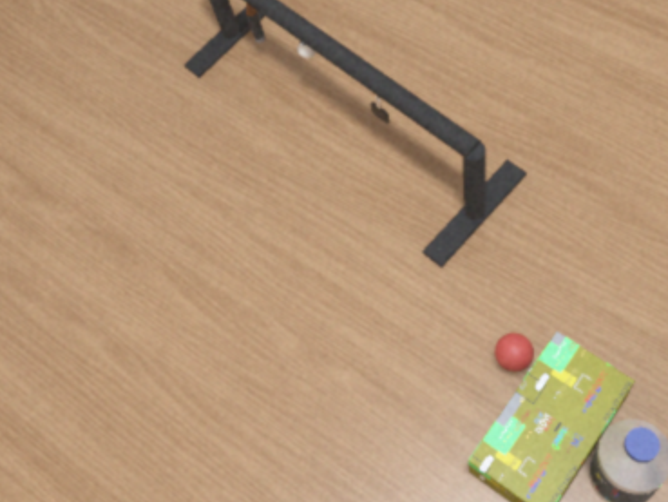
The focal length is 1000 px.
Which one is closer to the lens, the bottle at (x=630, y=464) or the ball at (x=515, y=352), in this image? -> The bottle
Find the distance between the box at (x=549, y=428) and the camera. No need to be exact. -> Approx. 106 cm
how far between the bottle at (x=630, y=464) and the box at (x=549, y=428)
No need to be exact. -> Approx. 11 cm
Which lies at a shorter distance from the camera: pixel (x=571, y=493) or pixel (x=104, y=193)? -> Pixel (x=571, y=493)
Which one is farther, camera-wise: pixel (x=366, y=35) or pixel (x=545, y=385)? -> Pixel (x=366, y=35)
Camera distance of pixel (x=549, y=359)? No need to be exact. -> Approx. 108 cm
